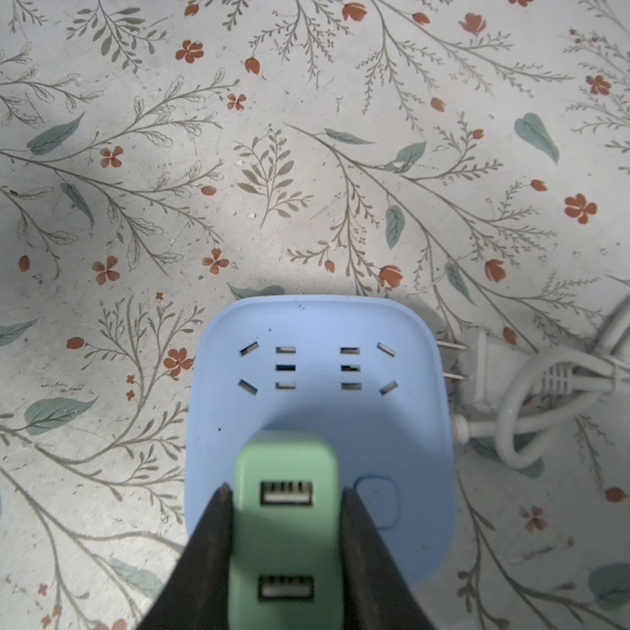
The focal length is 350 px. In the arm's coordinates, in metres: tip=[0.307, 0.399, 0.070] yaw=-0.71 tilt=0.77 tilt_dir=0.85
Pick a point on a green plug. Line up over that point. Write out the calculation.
Green plug: pixel (285, 545)
Going straight down, the gripper lands at: (283, 508)
Offset right in the image ≈ 0.001 m
Offset up in the image ≈ -0.004 m
Image right, in the arm's axes = (cos(yaw), sin(yaw)) = (cos(-0.71), sin(-0.71)) = (0.758, -0.652)
Image up, in the arm's axes = (-sin(yaw), cos(yaw)) = (0.652, 0.758)
Move = offset right × image right + offset up × image up = 0.001 × (0.758, -0.652) + (-0.004) × (0.652, 0.758) = (-0.002, -0.004) m
Goal = tip + move = (0.307, 0.399) + (-0.002, -0.004) = (0.305, 0.395) m
Length of the move = √((-0.002)² + (-0.004)²) = 0.004 m
Lined up before moving (within 0.02 m)? 0.004 < 0.02, so yes
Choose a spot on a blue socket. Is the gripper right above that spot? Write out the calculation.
Blue socket: pixel (321, 327)
Going straight down, the gripper lands at: (283, 508)
Offset right in the image ≈ 0.015 m
Offset up in the image ≈ 0.054 m
Image right, in the arm's axes = (cos(yaw), sin(yaw)) = (cos(-0.71), sin(-0.71)) = (0.758, -0.652)
Image up, in the arm's axes = (-sin(yaw), cos(yaw)) = (0.652, 0.758)
Move = offset right × image right + offset up × image up = 0.015 × (0.758, -0.652) + 0.054 × (0.652, 0.758) = (0.047, 0.031) m
Goal = tip + move = (0.307, 0.399) + (0.047, 0.031) = (0.354, 0.430) m
Length of the move = √(0.047² + 0.031²) = 0.056 m
Lined up (within 0.02 m)? 0.056 ≥ 0.02, so no
